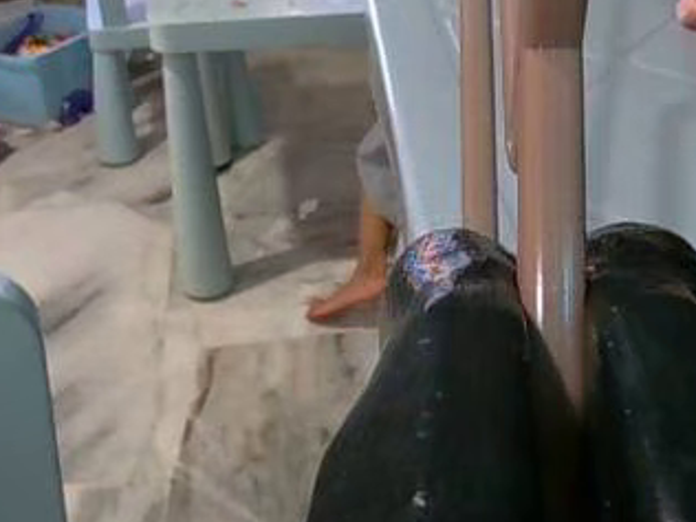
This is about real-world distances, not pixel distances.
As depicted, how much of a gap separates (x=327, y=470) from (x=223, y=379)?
1.250 meters

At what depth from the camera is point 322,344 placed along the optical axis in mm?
1347

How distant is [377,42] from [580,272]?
32.4cm

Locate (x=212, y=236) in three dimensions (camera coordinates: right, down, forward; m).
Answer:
(-0.201, -0.039, 1.398)

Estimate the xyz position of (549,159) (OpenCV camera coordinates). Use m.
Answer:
(0.018, -0.009, 0.080)

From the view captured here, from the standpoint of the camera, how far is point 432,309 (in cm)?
7.7

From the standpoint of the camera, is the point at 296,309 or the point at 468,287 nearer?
the point at 468,287

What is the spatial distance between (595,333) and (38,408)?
406mm

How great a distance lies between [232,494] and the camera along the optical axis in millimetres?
1137

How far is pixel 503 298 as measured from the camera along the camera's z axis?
7.8cm

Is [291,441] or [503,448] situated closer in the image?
[503,448]

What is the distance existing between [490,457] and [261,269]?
145.1cm

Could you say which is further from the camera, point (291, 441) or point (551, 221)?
point (291, 441)

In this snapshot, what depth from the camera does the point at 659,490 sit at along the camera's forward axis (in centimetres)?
6.0

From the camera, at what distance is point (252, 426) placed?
4.020ft

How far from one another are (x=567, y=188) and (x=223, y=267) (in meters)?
1.370

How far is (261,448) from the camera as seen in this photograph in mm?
1192

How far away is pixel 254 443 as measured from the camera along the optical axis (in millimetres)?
1200

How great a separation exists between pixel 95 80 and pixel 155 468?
87.8 centimetres

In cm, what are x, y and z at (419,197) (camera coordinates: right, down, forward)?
(2.2, -2.0, 27.7)

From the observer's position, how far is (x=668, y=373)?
66 millimetres
